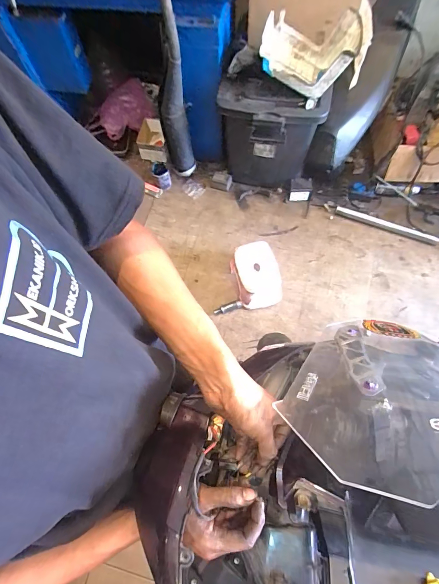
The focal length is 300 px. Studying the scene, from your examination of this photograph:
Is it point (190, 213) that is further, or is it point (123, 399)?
point (190, 213)

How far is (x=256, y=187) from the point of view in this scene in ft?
6.340

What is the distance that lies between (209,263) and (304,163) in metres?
0.677

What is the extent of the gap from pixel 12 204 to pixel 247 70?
1619mm

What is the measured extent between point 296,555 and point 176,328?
0.298m

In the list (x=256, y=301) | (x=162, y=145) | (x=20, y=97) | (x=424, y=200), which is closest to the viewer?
(x=20, y=97)

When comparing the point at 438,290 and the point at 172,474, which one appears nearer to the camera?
the point at 172,474

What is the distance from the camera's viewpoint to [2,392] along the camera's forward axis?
176 millimetres

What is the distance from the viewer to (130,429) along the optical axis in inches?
11.90

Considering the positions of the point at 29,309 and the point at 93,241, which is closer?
the point at 29,309

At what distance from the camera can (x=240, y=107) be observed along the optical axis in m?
1.617

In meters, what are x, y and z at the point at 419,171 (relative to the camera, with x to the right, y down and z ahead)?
(0.981, -0.545, 1.700)

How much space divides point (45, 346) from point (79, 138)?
161 millimetres

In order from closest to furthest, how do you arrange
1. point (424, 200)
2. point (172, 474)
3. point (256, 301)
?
point (172, 474) < point (256, 301) < point (424, 200)

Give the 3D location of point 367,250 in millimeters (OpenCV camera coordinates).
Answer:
(772, -178, 1706)

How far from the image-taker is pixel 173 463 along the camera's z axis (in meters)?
0.291

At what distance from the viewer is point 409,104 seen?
1.783 metres

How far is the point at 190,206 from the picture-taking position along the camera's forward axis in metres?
1.994

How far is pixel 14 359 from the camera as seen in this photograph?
18.2 centimetres

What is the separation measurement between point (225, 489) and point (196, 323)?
0.184 metres

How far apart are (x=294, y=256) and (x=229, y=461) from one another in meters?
1.437

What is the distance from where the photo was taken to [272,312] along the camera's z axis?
155.4 centimetres

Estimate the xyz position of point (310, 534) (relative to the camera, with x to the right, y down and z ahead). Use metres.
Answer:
(0.108, 0.288, 0.301)
